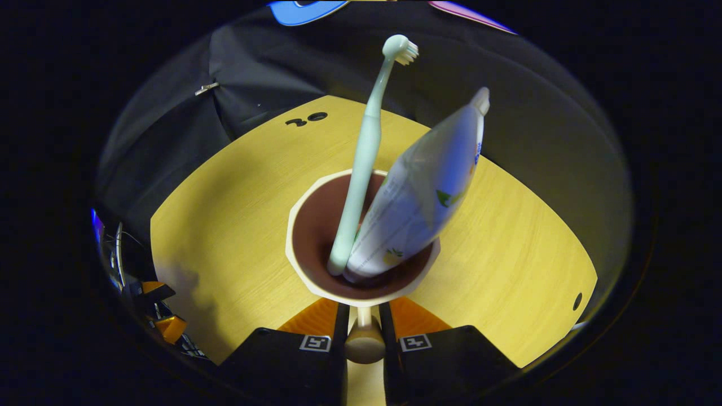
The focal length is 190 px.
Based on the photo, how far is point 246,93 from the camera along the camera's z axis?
1.618ft

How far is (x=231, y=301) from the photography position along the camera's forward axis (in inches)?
7.04

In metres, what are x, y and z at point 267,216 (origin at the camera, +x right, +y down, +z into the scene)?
(-0.148, 0.016, 0.258)

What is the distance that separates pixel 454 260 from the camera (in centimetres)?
19.6

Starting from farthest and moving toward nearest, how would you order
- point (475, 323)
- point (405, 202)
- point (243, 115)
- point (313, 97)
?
point (243, 115) > point (313, 97) > point (475, 323) > point (405, 202)

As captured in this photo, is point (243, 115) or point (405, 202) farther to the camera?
point (243, 115)

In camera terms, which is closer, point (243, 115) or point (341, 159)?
point (341, 159)

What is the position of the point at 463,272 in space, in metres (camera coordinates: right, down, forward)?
(0.126, 0.091, 0.185)

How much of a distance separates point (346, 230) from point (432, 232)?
0.05m

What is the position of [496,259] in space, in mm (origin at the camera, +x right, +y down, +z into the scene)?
(182, 80, 186)

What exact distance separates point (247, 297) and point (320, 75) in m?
0.63

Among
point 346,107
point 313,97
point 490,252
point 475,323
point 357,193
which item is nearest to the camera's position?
point 357,193

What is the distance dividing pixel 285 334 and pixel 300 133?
44.0 centimetres

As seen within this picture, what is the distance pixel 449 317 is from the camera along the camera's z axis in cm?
15.5

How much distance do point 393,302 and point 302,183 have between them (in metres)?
0.25

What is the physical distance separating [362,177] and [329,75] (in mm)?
504

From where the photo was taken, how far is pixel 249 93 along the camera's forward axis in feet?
1.64

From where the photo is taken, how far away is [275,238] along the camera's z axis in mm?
236

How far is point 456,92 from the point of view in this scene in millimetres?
208

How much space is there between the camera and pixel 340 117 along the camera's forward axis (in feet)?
1.34

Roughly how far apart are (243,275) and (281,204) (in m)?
0.14

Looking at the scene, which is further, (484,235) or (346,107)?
(346,107)

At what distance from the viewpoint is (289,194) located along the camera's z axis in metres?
0.28
